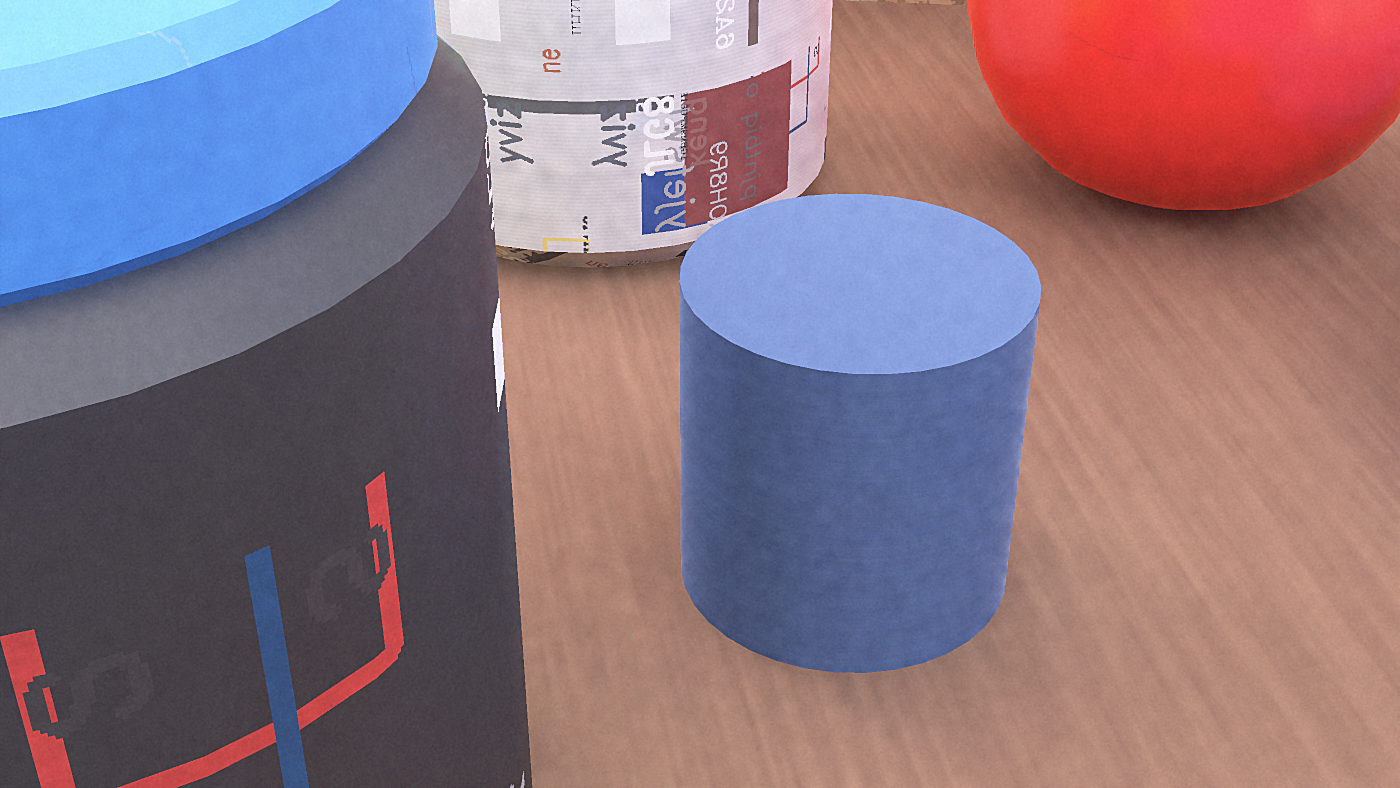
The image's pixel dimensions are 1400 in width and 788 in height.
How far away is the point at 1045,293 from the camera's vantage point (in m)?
0.28

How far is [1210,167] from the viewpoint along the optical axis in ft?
0.91

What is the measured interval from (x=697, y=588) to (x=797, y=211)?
1.84 inches

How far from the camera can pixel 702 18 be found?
264 mm

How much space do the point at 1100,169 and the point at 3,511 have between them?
0.682 feet

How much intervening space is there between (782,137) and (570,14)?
0.04 meters

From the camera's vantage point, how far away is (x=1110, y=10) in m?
0.27

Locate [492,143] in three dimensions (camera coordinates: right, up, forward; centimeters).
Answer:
(-3.1, 3.8, 27.3)

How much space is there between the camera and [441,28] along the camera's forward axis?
266 mm

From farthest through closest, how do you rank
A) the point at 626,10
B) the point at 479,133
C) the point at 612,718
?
the point at 626,10 > the point at 612,718 > the point at 479,133

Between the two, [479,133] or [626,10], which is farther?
[626,10]

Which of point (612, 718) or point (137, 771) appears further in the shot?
point (612, 718)

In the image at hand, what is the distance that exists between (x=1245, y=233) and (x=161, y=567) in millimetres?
222

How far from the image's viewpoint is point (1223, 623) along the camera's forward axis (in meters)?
0.22

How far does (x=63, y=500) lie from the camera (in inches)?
4.47

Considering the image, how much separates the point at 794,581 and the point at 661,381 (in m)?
0.06

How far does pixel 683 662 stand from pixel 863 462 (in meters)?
0.04

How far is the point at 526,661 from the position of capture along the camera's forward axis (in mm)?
212

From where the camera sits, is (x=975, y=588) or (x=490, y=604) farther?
(x=975, y=588)

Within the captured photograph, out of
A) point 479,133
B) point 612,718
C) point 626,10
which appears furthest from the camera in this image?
point 626,10

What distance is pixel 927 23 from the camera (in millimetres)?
374

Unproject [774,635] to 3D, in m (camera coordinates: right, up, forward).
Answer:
(0.009, -0.028, 0.210)

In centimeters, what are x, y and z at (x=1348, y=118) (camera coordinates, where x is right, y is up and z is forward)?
(9.8, 4.1, 27.3)
